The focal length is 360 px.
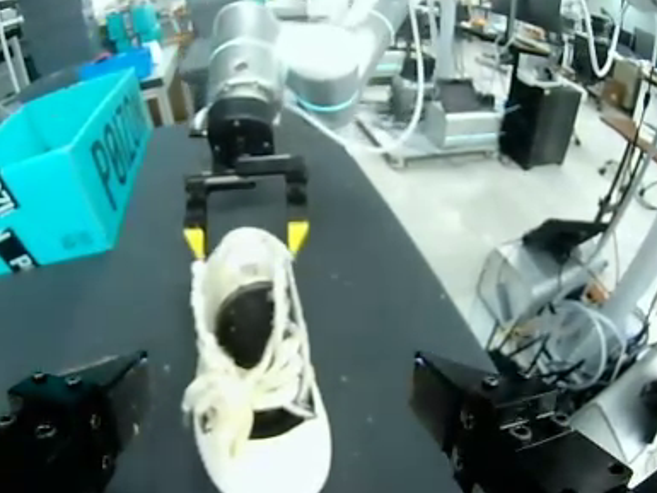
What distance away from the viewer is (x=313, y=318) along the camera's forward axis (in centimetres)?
34.8

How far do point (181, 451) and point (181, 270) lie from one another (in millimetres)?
213

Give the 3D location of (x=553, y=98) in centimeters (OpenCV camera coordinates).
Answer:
(139.7, -86.0, 173.9)

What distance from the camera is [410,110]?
2294 mm

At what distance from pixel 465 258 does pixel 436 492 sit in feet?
4.438

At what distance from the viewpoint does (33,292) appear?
1.142ft

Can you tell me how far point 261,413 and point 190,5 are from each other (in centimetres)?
259.3

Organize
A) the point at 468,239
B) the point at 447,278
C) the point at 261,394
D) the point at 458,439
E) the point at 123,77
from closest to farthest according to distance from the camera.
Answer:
the point at 458,439 → the point at 261,394 → the point at 123,77 → the point at 447,278 → the point at 468,239

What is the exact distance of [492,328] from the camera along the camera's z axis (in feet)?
3.512

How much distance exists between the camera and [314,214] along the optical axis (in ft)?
1.544

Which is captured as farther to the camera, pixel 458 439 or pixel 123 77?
pixel 123 77

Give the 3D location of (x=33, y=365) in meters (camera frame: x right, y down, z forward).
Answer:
(-0.308, 0.134, 0.274)

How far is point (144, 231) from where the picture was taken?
44.2 centimetres

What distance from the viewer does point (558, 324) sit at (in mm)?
889

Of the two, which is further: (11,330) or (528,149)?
(528,149)

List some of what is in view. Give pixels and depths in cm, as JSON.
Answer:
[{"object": "shoebox", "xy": [50, 179], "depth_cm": 31.6}, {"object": "shoe", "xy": [255, 379], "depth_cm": 21.8}]

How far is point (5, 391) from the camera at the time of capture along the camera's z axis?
244mm

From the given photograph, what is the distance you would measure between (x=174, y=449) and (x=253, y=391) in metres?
0.108
